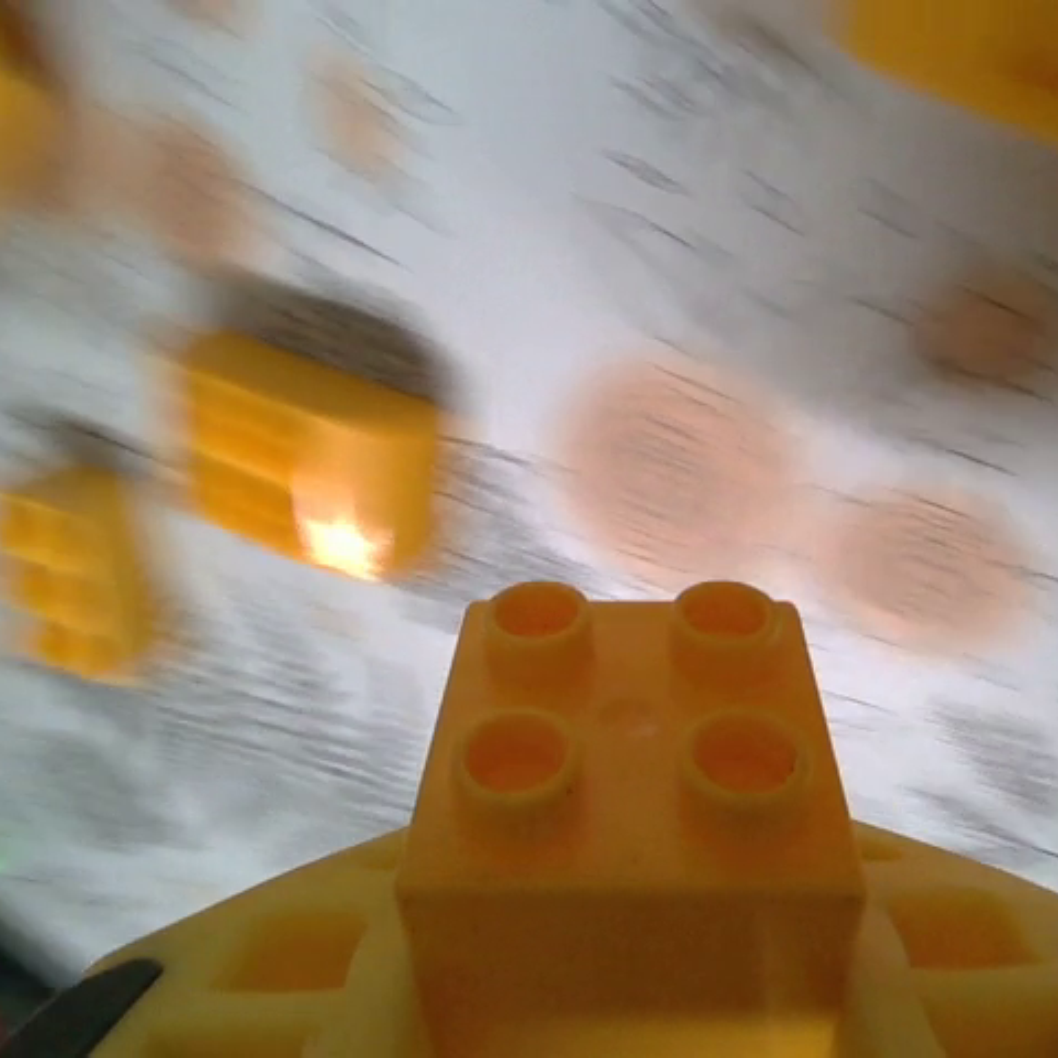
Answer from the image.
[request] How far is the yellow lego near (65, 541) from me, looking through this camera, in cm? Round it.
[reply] ~19 cm
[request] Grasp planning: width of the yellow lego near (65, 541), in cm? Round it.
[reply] ~4 cm
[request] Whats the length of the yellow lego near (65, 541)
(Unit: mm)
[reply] ~50 mm
